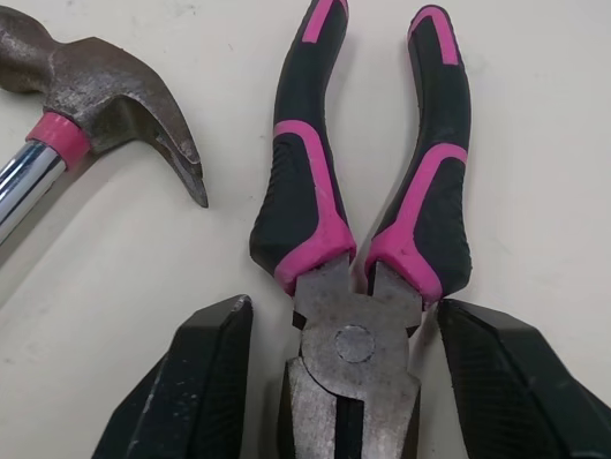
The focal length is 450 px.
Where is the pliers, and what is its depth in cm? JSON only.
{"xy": [346, 343], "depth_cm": 8.5}
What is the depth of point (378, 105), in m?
0.130
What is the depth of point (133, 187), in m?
0.112
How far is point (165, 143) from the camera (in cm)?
11.0
